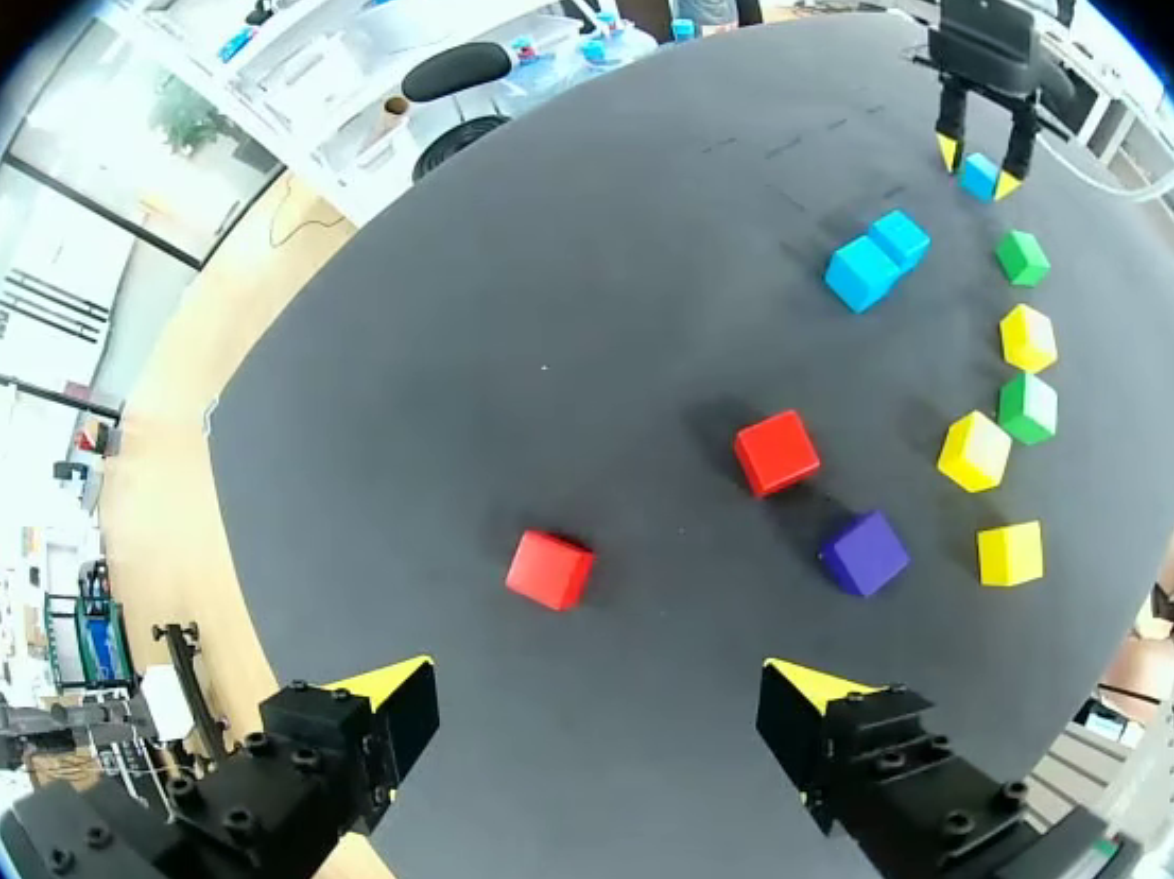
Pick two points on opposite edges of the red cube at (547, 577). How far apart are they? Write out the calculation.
Actual span: about 3.3 cm
Endpoints: (537, 604), (561, 540)
Apparent span = sqrt((561 - 537)^2 + (604 - 540)^2) = 68 px
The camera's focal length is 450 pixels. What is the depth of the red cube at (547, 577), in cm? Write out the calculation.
Depth = focal length * actual span / apparent span = 450 * 3.3 / 68 = 21.8 cm
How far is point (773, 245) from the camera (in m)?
0.233
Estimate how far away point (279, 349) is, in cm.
32.7
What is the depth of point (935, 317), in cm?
20.3
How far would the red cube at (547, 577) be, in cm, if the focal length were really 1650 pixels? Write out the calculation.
Depth = focal length * actual span / apparent span = 1650 * 3.3 / 68 = 80.1 cm
